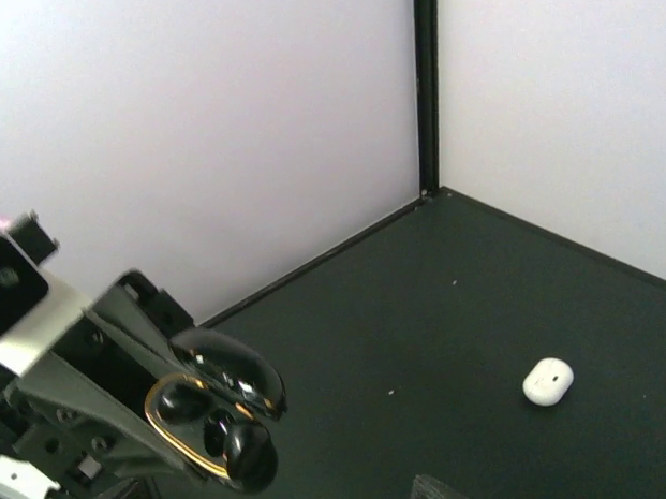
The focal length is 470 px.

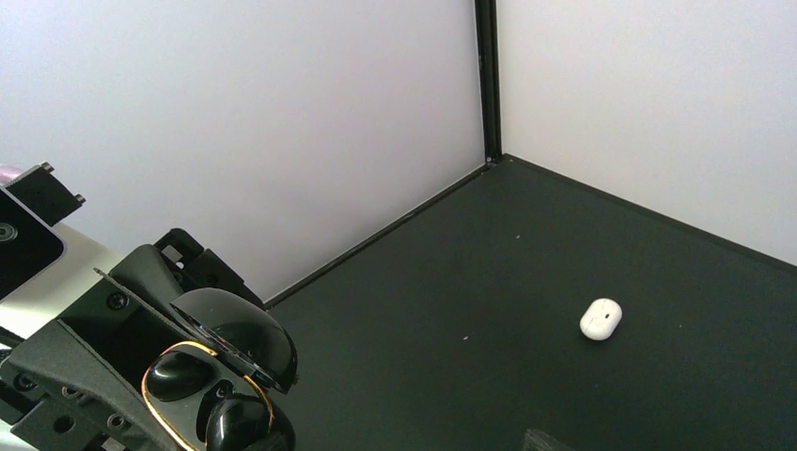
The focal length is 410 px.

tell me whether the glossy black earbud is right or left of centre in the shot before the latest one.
left
